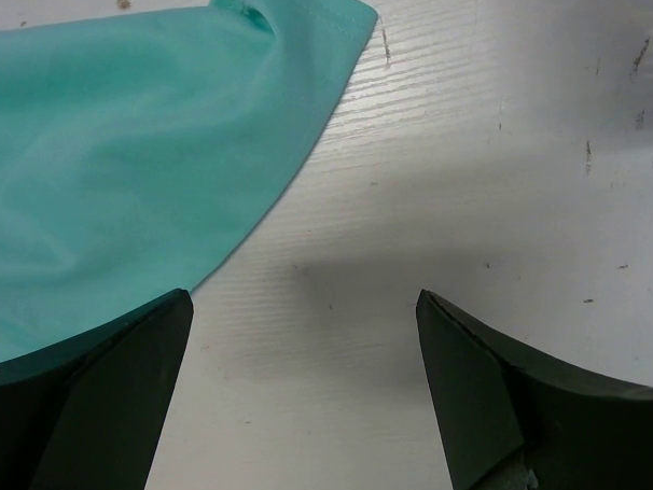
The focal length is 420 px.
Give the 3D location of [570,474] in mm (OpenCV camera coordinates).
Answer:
(37, 35, 63)

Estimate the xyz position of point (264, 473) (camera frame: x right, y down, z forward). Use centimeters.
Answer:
(-3.8, 14.1, 25.5)

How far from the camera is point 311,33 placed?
0.638 feet

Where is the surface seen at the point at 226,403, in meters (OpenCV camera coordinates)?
(-0.059, 0.094, 0.247)

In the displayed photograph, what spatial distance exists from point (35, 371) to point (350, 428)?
196mm

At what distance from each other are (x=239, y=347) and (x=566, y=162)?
0.190m

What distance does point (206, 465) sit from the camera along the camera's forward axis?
0.851 feet

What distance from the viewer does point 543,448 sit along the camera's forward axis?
6.7 cm

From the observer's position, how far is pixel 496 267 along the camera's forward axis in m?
0.208

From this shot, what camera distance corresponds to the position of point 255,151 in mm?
210

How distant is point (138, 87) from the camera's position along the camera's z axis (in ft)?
0.690

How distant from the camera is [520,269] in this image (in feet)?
0.680

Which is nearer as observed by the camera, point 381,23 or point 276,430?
point 381,23

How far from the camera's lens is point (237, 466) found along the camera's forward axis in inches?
10.09

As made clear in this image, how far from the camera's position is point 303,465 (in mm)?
250

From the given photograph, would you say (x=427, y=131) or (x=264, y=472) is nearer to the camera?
(x=427, y=131)

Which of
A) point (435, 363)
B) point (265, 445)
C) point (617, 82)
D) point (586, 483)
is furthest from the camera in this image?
point (265, 445)

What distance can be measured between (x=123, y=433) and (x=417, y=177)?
0.160 metres

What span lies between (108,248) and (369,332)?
0.497ft

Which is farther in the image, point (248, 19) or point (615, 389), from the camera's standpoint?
point (248, 19)

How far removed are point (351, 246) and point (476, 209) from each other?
0.207 ft

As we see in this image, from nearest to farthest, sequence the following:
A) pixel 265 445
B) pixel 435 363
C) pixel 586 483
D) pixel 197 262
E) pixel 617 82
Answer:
pixel 586 483 < pixel 435 363 < pixel 617 82 < pixel 197 262 < pixel 265 445

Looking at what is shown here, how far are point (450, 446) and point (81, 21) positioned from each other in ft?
0.801
